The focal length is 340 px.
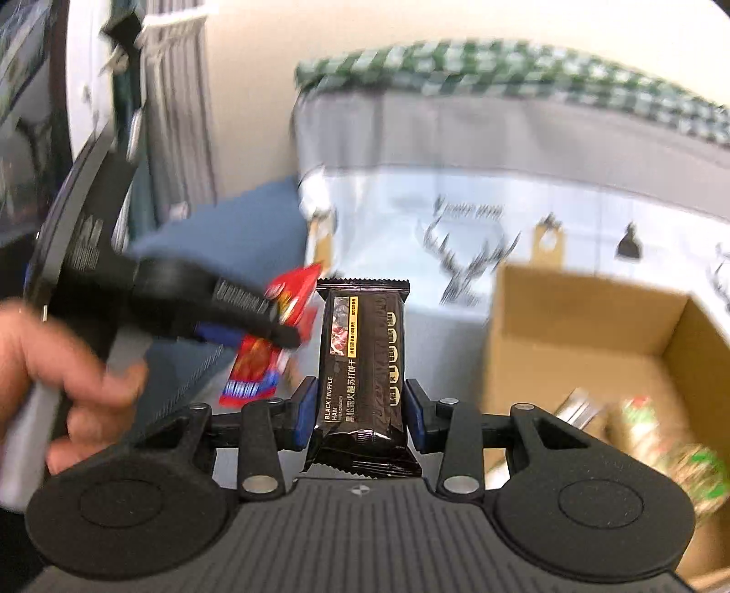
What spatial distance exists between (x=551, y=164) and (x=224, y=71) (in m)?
0.911

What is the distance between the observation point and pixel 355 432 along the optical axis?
114 mm

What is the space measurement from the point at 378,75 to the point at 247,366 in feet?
1.910

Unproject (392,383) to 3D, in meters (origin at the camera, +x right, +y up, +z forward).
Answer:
(0.011, -0.029, 0.125)

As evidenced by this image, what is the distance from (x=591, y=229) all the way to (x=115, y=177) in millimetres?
659

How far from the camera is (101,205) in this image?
4.40 inches

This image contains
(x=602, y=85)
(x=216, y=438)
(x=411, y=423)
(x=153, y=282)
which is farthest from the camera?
(x=602, y=85)

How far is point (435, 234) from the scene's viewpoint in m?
0.615

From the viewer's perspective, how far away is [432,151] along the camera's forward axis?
0.579m

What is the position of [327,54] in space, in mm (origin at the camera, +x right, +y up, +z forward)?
(-88, 646, 691)

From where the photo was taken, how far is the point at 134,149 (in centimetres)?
58.0

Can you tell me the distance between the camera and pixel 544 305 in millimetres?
373

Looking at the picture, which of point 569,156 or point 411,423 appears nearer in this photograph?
point 411,423

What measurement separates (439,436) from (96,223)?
15.5 centimetres

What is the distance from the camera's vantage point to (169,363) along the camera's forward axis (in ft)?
1.031

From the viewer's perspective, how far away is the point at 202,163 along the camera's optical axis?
0.878 metres

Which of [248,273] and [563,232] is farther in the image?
[563,232]

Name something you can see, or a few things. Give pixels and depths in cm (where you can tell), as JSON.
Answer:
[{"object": "open cardboard box", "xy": [593, 347], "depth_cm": 37.1}, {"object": "black truffle ham cracker packet", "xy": [363, 365], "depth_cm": 13.1}, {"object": "red packet", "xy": [272, 351]}, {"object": "green checked cloth", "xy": [502, 69], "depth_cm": 47.9}]
